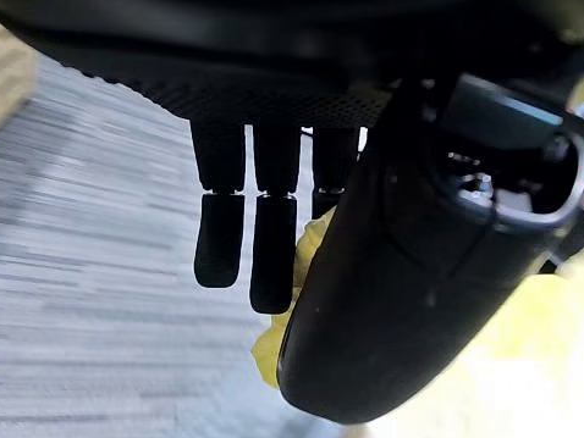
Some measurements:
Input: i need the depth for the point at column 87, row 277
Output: From the viewpoint of this photo, the point at column 87, row 277 is 100.9 cm away.
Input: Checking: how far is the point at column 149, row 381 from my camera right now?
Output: The distance between the camera and the point at column 149, row 381 comes out to 84.2 cm.
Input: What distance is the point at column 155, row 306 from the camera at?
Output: The depth of the point at column 155, row 306 is 101.0 cm.
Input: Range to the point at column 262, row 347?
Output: The point at column 262, row 347 is at a depth of 13.8 cm.
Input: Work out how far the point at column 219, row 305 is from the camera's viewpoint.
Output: The distance between the camera and the point at column 219, row 305 comes out to 109.7 cm.
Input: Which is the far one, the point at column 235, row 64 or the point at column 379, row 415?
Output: Seen from the camera, of the point at column 235, row 64 and the point at column 379, row 415 the further one is the point at column 379, row 415.
